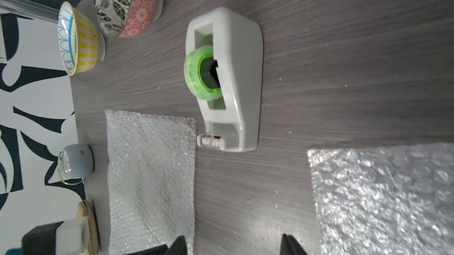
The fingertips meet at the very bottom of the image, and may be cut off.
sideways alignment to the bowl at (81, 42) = left: 28.6 cm
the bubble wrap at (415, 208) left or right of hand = right
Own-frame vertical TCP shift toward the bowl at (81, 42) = up
